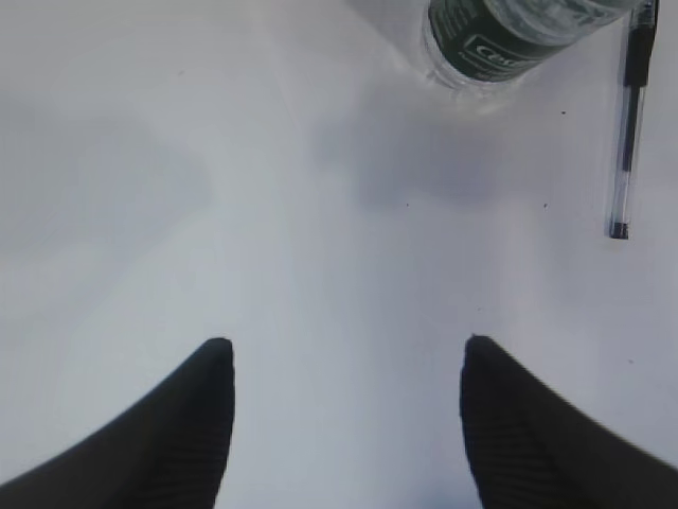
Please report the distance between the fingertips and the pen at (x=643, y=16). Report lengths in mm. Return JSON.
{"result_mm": 278}

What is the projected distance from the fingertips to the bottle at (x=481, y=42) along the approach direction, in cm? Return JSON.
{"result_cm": 12.7}

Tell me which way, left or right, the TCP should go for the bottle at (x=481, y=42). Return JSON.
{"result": "right"}

